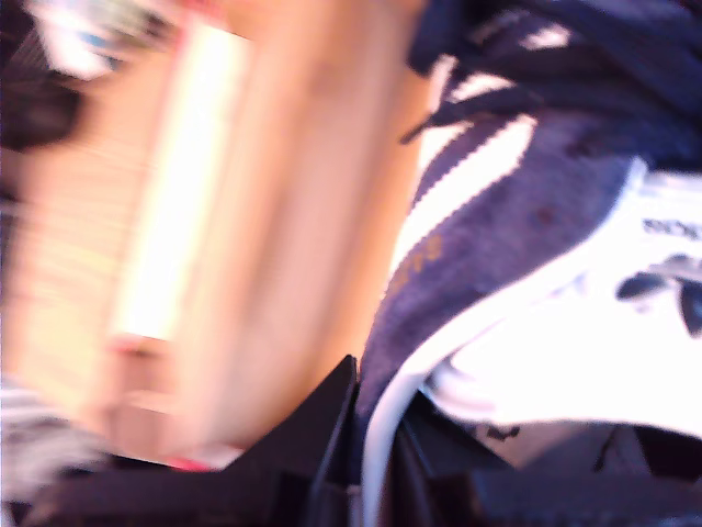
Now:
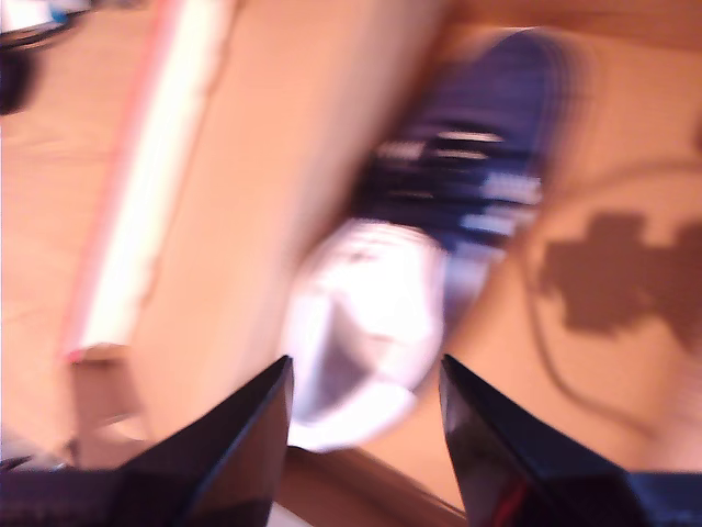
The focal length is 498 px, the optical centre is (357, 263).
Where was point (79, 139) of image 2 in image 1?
[124, 163]
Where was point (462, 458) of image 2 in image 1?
on the gripper
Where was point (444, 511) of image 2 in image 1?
hidden
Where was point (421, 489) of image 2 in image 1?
hidden
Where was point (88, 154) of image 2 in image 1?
[130, 174]
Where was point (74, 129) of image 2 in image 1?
[120, 154]
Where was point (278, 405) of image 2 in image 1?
on the gripper
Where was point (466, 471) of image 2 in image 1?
on the gripper
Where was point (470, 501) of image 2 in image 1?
on the gripper
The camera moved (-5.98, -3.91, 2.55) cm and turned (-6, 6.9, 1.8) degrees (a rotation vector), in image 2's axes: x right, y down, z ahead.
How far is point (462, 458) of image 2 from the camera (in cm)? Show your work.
Match in image 1: it moves with the camera, so can't triangulate
Depth ≈ 11.0 cm
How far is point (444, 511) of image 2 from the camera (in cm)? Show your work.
Match in image 1: hidden, so can't triangulate
Depth ≈ 31.2 cm
